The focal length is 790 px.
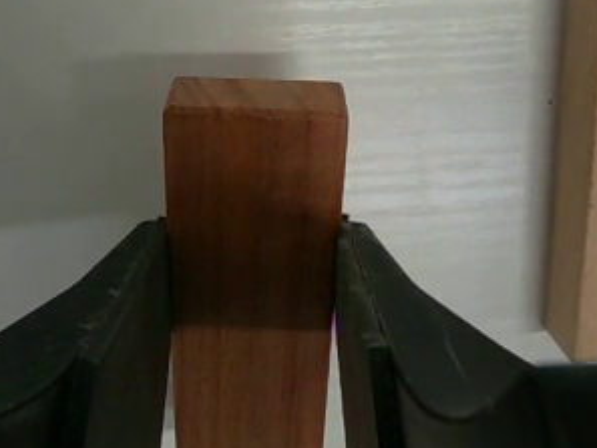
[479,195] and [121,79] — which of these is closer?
[121,79]

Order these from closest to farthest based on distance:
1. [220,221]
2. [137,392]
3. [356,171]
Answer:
[137,392], [220,221], [356,171]

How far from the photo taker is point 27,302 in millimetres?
165

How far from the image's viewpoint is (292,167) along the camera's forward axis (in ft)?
0.42

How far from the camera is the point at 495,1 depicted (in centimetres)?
15.4

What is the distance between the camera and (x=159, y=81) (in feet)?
0.49

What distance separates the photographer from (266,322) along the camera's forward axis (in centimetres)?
14.6

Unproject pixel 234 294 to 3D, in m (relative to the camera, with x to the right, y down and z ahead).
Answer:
(-0.011, 0.012, 0.142)

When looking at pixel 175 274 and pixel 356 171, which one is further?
pixel 356 171

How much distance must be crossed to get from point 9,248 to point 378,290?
0.285ft

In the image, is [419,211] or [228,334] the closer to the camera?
[228,334]

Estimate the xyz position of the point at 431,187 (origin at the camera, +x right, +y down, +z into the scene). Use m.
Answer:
(0.029, -0.008, 0.171)

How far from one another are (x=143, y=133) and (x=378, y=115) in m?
0.05

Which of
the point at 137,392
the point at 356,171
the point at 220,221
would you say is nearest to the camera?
the point at 137,392

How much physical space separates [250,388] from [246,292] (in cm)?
2.3

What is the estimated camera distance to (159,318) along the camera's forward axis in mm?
127

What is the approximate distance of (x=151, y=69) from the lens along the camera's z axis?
147 millimetres

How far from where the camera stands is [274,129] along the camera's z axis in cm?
12.5

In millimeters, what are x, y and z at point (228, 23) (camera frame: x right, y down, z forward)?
(-13, -38, 146)

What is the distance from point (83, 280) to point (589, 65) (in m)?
0.10

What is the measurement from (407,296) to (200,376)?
6.2 cm

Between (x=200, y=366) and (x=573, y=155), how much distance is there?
0.290 feet

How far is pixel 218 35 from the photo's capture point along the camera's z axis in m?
0.15
